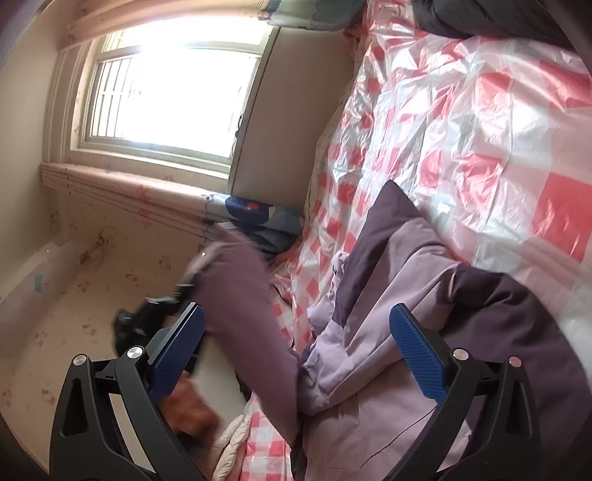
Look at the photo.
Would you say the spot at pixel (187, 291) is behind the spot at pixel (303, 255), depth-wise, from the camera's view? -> no
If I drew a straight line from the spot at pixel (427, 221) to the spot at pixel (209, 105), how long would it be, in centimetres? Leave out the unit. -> 130.5
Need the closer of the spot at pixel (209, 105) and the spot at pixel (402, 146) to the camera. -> spot at pixel (402, 146)
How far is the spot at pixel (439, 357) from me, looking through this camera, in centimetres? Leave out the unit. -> 6.3
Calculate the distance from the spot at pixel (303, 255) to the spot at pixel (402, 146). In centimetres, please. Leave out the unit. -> 55.5
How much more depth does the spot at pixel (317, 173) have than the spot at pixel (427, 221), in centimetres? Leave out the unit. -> 63.9
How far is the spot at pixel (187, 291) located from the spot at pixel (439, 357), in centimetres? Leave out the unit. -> 21.9
